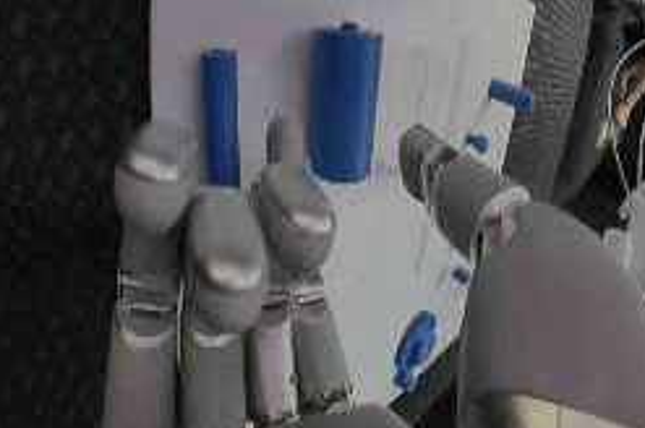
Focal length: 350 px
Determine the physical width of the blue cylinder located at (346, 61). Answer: approx. 3.1 centimeters
